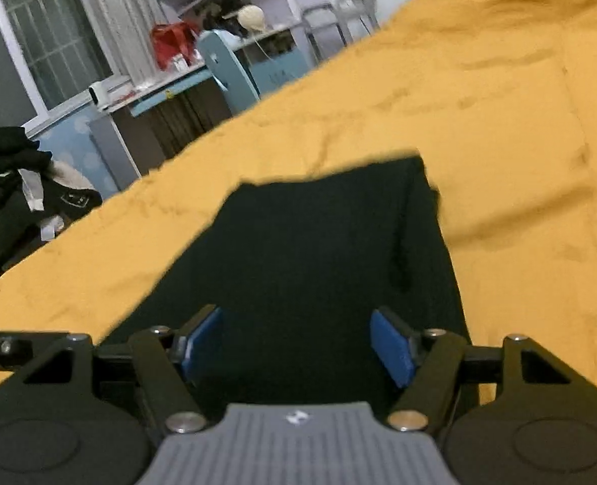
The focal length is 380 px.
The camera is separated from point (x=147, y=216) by 621 millimeters.
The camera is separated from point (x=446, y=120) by 535 millimeters.
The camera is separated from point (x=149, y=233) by 553 millimeters.
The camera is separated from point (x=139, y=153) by 2414 millimeters.
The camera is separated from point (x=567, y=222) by 278 millimeters.
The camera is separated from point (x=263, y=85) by 2150 millimeters.
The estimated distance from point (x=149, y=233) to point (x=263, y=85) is 1851 millimeters.
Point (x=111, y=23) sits 2222 millimeters from the camera.
